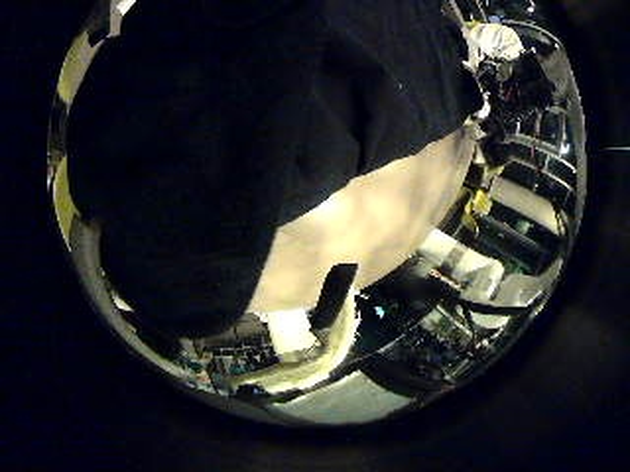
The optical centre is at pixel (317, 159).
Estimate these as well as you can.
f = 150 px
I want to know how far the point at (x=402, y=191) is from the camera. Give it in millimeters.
Estimated at 184 millimeters.
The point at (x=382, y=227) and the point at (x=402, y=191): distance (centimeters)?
Approximately 6 centimeters.
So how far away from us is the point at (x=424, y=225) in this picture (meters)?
Roughly 0.25 meters.
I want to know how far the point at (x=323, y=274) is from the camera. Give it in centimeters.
17 centimeters or so.
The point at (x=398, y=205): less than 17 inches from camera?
yes
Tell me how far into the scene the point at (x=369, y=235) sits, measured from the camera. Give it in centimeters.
It's about 18 centimeters away.
